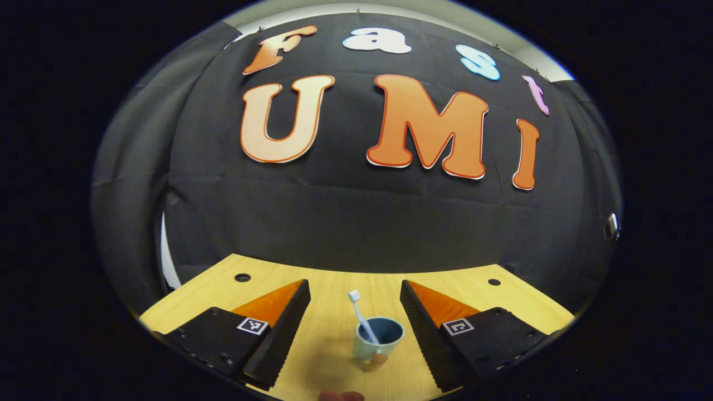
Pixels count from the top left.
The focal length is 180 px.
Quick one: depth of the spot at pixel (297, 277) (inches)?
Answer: It's roughly 19.6 in from the lens.
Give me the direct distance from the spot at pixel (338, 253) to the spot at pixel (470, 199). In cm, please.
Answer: I get 48.4 cm.
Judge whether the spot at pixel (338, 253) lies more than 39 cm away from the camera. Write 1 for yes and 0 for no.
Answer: 1
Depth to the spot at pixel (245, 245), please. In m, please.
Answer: The spot at pixel (245, 245) sits about 0.530 m away.
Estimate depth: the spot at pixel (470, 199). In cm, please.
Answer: It's 50.8 cm away.
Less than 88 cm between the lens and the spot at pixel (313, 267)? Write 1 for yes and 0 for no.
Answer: 1
